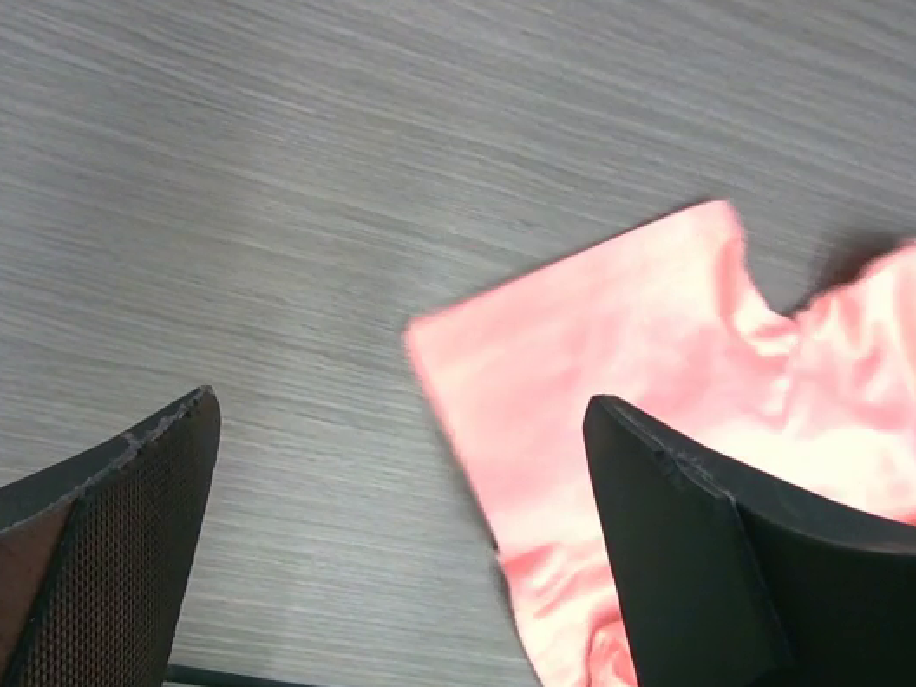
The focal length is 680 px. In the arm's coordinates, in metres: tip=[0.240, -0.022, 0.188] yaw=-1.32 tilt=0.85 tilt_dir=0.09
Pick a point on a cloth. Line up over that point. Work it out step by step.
Cloth: pixel (847, 396)
Going straight down, the gripper lands at: (343, 345)
Offset right in the image ~ 0.264 m
Offset up in the image ~ -0.028 m
Image right, in the arm's axes = (cos(yaw), sin(yaw)) = (cos(-1.32), sin(-1.32)) = (0.248, -0.969)
Image up, in the arm's axes = (-sin(yaw), cos(yaw)) = (0.969, 0.248)
Move = offset right * image right + offset up * image up = 0.264 * (0.248, -0.969) + (-0.028) * (0.969, 0.248) = (0.038, -0.263) m
New position = tip + move = (0.240, -0.022) + (0.038, -0.263) = (0.278, -0.285) m
Length of the move = sqrt(0.038**2 + (-0.263)**2) = 0.266 m
Lined up already (within 0.02 m)? 0.266 >= 0.02, so no
